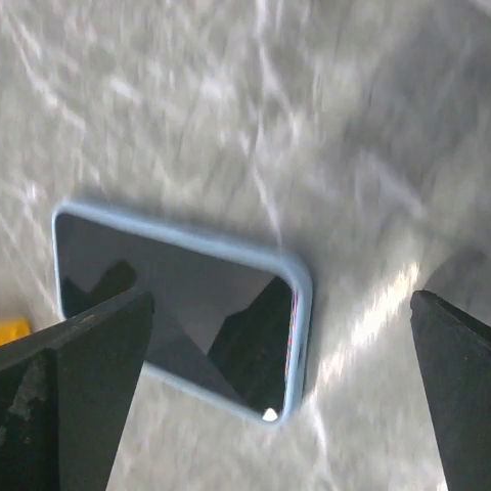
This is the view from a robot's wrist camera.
<question>left or right of the jaws: the light blue case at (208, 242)
A) right
B) left</question>
<answer>B</answer>
<question>Which way is the phone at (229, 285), left or right of the gripper jaws?
A) right
B) left</question>
<answer>B</answer>
<question>Estimate how much forward motion is left before the fingertips draw even with the light blue case.
A) 0.8 centimetres
B) 1.8 centimetres
C) 3.7 centimetres</question>
<answer>C</answer>
<question>How far ahead of your fingertips is the phone, counting only the way the gripper faces?
A) 3.8 centimetres
B) 2.2 centimetres
C) 6.3 centimetres
D) 10.7 centimetres</question>
<answer>B</answer>
